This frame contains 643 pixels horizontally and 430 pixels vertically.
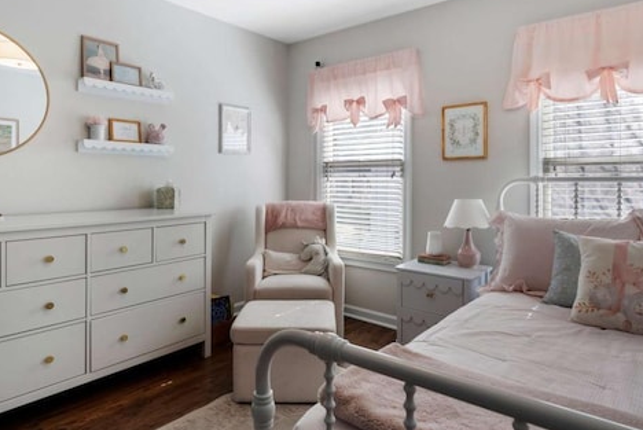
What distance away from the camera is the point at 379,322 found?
3.48m

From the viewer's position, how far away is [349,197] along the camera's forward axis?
3.66 metres

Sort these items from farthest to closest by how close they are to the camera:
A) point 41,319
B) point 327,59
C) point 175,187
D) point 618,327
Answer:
point 327,59 → point 175,187 → point 41,319 → point 618,327

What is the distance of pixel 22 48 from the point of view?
2346 mm

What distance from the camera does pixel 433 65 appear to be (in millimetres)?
3018

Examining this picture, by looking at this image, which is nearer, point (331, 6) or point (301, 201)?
point (331, 6)

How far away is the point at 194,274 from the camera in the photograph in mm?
2792

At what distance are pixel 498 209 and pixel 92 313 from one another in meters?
2.49

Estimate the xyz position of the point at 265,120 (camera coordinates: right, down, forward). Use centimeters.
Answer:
(-51, -89, 379)

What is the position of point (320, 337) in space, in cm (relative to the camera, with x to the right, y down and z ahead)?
(0, 26, 92)

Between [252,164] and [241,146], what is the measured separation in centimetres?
20

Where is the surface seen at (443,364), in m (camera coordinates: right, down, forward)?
(0.36, 0.44, 1.25)

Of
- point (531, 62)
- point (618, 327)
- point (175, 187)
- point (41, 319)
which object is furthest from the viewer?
point (175, 187)

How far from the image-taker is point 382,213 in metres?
3.45

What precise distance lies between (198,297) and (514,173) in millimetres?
2266

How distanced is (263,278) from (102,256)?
1069 mm

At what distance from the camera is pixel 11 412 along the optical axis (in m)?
2.20

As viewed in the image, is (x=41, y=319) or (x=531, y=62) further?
(x=531, y=62)

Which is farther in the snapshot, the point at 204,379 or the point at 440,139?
the point at 440,139

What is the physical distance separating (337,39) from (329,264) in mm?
2006

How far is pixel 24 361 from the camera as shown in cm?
208

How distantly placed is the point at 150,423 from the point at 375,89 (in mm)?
2671

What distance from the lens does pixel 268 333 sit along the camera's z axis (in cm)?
222
